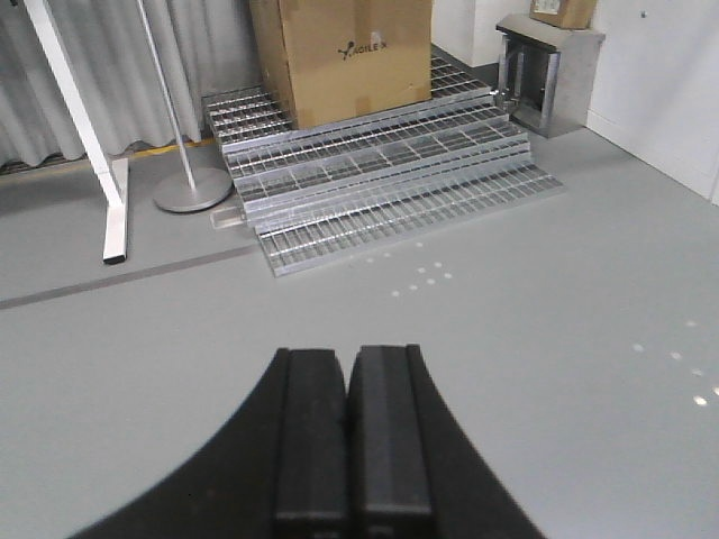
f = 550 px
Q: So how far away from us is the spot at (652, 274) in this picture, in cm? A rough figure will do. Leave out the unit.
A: 143
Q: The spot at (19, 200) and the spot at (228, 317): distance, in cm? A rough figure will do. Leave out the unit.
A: 108
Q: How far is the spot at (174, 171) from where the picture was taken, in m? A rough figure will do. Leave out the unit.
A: 2.07
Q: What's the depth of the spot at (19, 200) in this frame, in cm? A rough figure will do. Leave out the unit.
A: 197
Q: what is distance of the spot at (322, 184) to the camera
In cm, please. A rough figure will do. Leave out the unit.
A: 164
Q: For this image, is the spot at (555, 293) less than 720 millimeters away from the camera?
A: no
